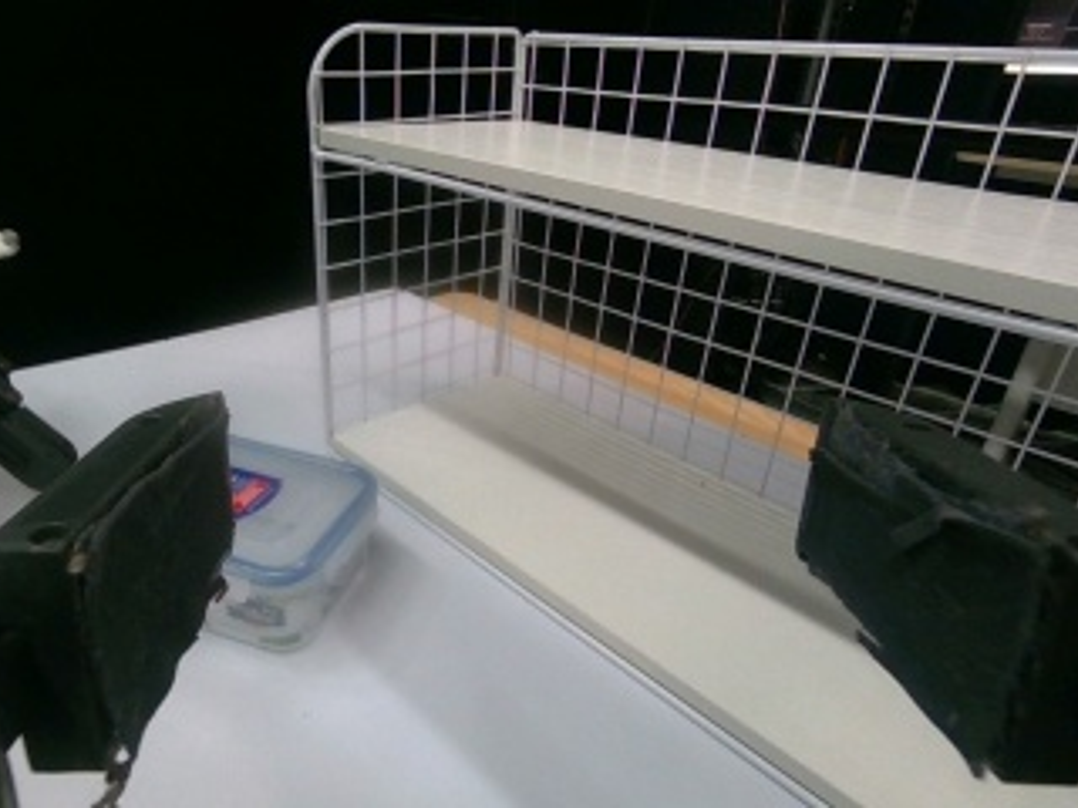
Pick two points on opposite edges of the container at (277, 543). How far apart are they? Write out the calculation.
Actual size ~ 9.8 cm
Opposite edges: (278, 652), (306, 452)
Size in the image = sqrt((306 - 278)**2 + (652 - 452)**2) = 202 px
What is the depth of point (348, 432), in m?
0.467
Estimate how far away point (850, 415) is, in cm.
8.9
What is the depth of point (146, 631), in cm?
7.5
